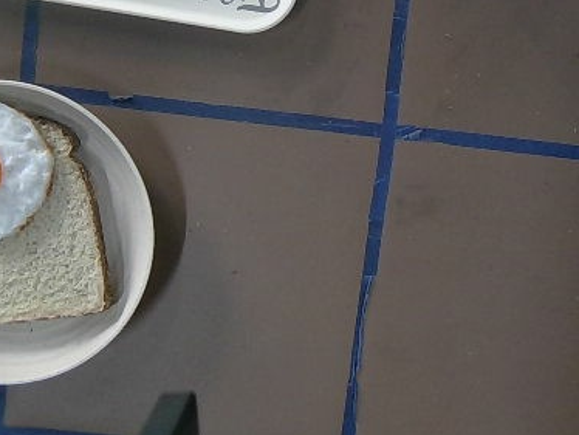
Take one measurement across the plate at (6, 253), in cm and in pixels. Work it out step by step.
Physical size ≈ 19.7 cm
Edges: (6, 81), (6, 383)
Size in the image = 383 - 81 = 302 px
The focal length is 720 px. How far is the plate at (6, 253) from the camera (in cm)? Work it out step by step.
Depth = focal length · physical size / size in the image = 720 · 19.7 / 302 = 47.0 cm
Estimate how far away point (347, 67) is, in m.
0.484
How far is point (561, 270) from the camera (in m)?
0.500
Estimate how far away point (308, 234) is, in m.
0.492
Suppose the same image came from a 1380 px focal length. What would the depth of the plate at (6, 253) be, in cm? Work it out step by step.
Depth = focal length · physical size / size in the image = 1380 · 19.7 / 302 = 90.0 cm
